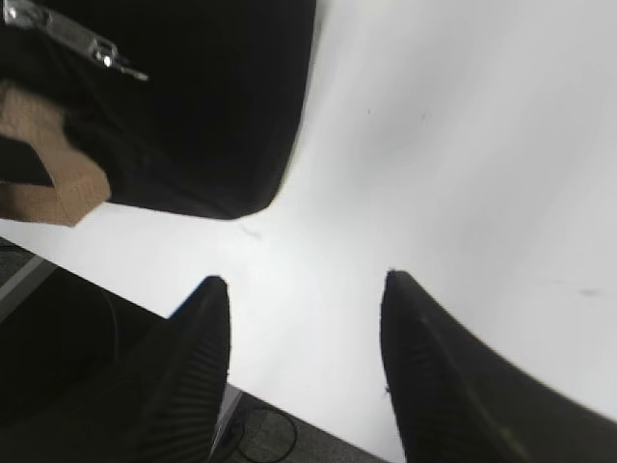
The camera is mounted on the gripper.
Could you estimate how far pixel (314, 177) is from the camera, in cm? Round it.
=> Roughly 33 cm.
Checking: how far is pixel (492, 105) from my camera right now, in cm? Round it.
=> It's 31 cm away.
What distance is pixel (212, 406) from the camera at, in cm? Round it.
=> Approximately 10 cm.
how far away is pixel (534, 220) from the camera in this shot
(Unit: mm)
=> The camera is 325 mm from pixel (534, 220).
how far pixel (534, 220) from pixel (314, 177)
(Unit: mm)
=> approx 153 mm
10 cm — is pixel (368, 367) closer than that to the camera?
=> No.
